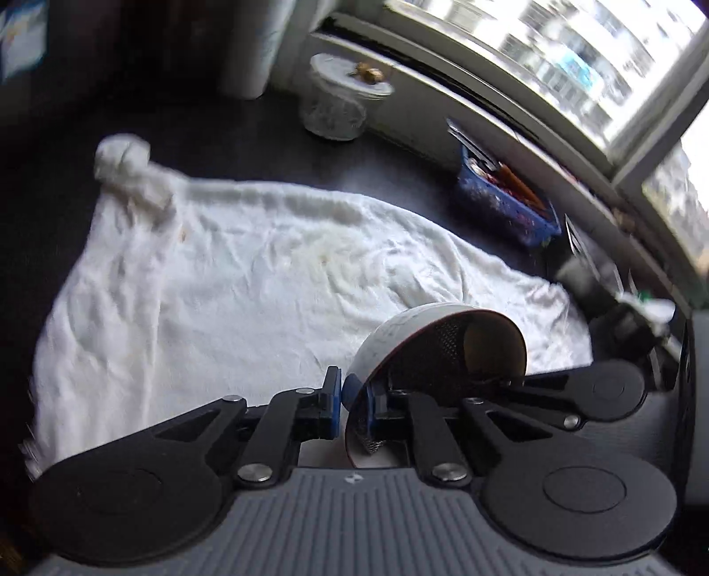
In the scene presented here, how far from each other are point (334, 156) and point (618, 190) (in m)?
0.503

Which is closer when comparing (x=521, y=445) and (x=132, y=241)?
(x=521, y=445)

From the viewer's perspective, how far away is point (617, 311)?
40.4cm

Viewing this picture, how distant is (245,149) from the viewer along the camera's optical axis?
31.5 centimetres

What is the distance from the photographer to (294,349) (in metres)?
0.214

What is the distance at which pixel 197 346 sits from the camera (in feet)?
0.613

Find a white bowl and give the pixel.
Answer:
(390,336)

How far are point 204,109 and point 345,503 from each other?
42.7 centimetres

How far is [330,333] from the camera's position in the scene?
0.757 feet

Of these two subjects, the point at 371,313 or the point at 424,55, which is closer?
the point at 371,313

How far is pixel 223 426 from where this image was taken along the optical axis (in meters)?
0.075

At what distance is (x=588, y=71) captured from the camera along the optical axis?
1.160 feet

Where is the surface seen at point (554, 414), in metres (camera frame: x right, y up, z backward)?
(0.098, -0.058, -0.132)

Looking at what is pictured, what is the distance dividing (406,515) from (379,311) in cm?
21.1

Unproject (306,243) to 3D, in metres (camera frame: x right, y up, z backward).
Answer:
(-0.038, 0.042, -0.268)

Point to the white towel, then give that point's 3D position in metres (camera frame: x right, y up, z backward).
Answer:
(221,288), at (-0.090, 0.004, -0.215)

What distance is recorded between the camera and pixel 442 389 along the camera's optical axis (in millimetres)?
169

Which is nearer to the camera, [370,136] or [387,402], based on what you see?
[387,402]

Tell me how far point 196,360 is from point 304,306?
8.6 centimetres
